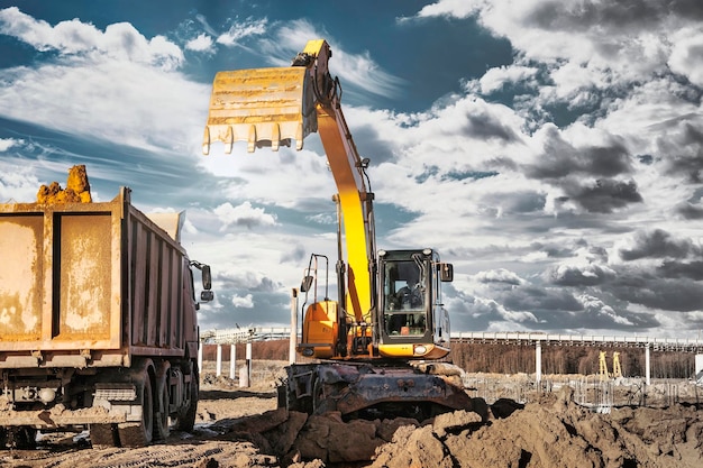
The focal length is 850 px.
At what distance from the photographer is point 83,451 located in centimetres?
1096

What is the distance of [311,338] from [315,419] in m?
2.85

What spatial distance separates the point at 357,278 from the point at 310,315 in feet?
3.63

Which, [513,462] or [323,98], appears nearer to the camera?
[513,462]

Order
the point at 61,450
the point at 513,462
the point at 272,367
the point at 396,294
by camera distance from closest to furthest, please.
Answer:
the point at 513,462, the point at 61,450, the point at 396,294, the point at 272,367

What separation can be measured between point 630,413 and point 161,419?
7.94 m

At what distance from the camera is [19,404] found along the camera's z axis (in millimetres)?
11273

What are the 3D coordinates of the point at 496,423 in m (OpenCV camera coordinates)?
(1.99, 2.60, 11.61)

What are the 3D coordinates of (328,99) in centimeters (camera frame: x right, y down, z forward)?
(-39, -231, 1450)

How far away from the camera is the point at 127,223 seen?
10.9 metres

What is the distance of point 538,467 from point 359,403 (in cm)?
347

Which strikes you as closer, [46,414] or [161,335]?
[46,414]

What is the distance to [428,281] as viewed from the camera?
1475cm

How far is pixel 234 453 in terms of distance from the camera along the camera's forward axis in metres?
10.7

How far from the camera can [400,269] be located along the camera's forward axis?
15.2m

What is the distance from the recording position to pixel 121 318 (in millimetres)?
10773

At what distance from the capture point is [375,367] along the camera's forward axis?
14.7 metres

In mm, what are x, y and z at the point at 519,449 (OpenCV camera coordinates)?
(2135, 2742, 10773)

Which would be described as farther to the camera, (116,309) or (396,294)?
(396,294)

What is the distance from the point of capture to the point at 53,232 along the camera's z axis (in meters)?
11.0

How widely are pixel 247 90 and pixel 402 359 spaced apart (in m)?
5.56

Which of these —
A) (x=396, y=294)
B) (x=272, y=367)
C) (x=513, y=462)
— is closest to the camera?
(x=513, y=462)

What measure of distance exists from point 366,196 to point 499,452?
657cm
